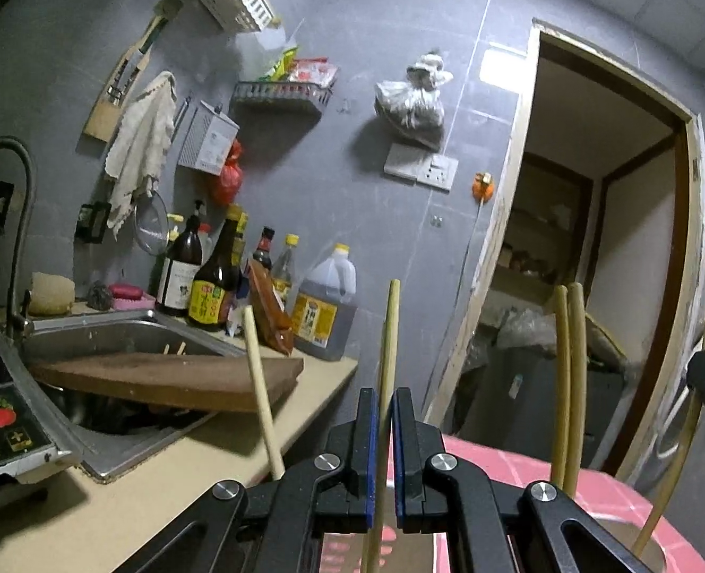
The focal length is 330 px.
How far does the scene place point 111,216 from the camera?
49.7 cm

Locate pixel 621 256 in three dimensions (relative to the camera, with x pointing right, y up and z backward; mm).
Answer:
(1420, 201, -1295)

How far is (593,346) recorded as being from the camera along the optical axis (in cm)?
105.8

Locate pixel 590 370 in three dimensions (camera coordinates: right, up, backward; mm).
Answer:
(942, -318, -1013)

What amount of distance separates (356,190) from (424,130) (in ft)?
0.74

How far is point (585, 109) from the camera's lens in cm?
123.2

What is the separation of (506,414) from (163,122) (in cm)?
143.4

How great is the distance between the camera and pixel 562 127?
1.51 metres

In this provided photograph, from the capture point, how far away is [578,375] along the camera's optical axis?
0.409ft

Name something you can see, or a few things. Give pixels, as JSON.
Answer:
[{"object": "paler chopstick", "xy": [390, 328]}]

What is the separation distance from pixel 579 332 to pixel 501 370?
134.0cm

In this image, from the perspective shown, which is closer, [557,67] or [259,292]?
[259,292]

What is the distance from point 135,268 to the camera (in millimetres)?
644

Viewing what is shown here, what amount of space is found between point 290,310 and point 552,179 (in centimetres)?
203.6

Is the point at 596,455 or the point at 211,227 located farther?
the point at 596,455

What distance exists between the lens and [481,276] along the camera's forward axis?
0.74m

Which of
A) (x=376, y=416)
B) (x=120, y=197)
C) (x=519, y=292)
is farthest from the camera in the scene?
(x=519, y=292)

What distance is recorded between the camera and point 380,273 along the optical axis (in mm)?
778
